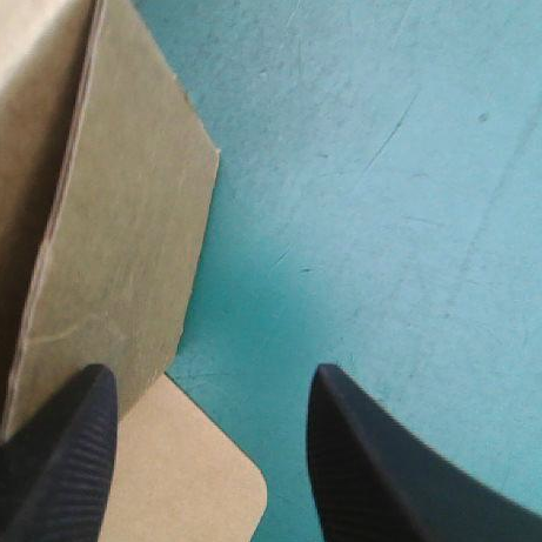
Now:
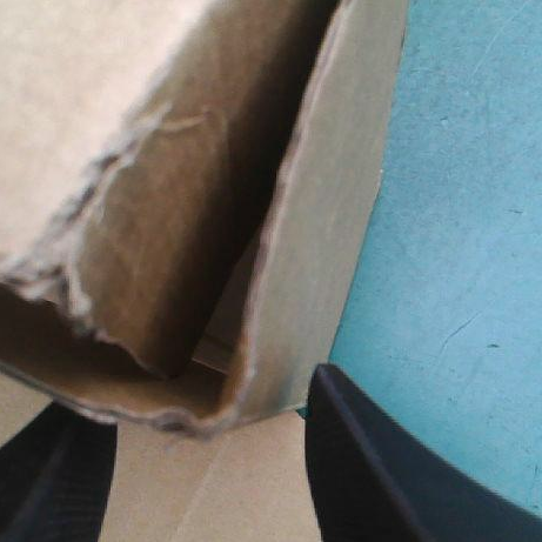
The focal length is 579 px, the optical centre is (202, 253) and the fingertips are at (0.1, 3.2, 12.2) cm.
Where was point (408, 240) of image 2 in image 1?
[237, 185]
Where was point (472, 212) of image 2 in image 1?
[287, 157]
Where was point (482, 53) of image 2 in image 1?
[294, 6]
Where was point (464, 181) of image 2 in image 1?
[281, 130]
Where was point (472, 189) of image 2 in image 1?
[287, 137]
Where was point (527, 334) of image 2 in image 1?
[330, 259]
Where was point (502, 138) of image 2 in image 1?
[312, 88]
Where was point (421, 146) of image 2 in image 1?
[244, 98]
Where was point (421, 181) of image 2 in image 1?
[246, 131]
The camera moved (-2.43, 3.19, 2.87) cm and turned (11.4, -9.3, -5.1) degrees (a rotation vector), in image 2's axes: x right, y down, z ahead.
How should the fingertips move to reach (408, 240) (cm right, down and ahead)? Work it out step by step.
Same point in image 1: (237, 185)
Lens distortion: small
Without the rotation = (237, 185) rotated by (-11.4, 9.3, 5.1) degrees = (334, 308)
Parallax in x = 334 - 408 = -74 px
Pixels from centre = 334 - 202 = 132 px
Depth = (focal length · move right - pixels from centre · move ahead) / parallax = (579 · (-2.43) - 132 · 2.87) / (-74) = (-1406.97 - 378.84) / (-74) = -1785.81 / (-74) = 24.1 cm
Right of the camera = (x - centre x) · depth / focal length = (408 - 202) · 24.1 / 579 = 8.6 cm
Down from the camera = (y - centre y) · depth / focal length = (240 - 253) · 24.1 / 579 = -0.5 cm
Offset = (right, down, depth) - fingertips = (8.6, -0.5, 24.1) - (0.1, 3.2, 12.2) = (8.5, -3.7, 11.9) cm
Is that point where the fingertips would close? no
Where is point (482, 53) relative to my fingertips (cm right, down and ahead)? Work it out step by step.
Same point in image 1: (294, 6)
Lens distortion: small
Without the rotation = (294, 6) rotated by (-11.4, 9.3, 5.1) degrees = (402, 139)
Parallax in y = 139 - 53 = 86 px
Pixels from centre = 139 - 253 = -114 px
Depth = (focal length · move down - pixels from centre · move ahead) / parallax = (579 · 3.19 - (-114) · 2.87) / 86 = (1847.01 - (-327.18)) / 86 = 2174.19 / 86 = 25.3 cm
Right of the camera ≈ 12.1 cm
Down from the camera ≈ -8.6 cm
Offset = (right, down, depth) - fingertips = (12.1, -8.6, 25.3) - (0.1, 3.2, 12.2) = (12.0, -11.8, 13.1) cm
Is that point where the fingertips would close? no
